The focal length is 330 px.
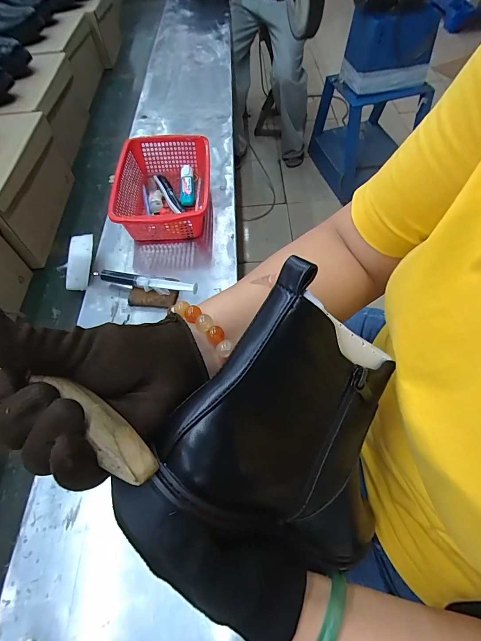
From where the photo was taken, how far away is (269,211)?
5.759 feet

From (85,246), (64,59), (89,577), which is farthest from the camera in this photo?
(64,59)

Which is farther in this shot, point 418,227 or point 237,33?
point 237,33

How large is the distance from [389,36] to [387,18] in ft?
0.178

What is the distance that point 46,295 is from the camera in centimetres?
52.5

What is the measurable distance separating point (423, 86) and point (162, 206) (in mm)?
1503

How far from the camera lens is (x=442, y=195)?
0.702 ft

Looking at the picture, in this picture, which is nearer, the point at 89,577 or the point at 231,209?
the point at 89,577

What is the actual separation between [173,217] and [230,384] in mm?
366

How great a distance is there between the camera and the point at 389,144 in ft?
5.814

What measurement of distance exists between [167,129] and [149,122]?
0.048 meters

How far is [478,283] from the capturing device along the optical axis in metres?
0.191

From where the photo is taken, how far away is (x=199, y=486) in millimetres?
188

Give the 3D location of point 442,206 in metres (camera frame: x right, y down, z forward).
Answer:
(0.132, -0.074, 0.218)

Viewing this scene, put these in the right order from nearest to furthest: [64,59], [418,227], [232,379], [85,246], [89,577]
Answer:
[232,379]
[418,227]
[89,577]
[85,246]
[64,59]

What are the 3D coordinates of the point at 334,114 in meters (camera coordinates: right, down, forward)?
(0.585, -1.285, 2.092)

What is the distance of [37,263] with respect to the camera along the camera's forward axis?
0.554m

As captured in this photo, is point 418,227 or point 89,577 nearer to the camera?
point 418,227

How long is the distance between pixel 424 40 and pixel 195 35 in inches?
35.79

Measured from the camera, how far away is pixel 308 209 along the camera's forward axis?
172.1 cm

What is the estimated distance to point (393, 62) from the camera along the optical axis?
52.71 inches

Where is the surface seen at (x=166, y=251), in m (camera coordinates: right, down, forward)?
(-0.121, -0.113, 0.547)

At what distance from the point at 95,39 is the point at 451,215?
3.500 feet
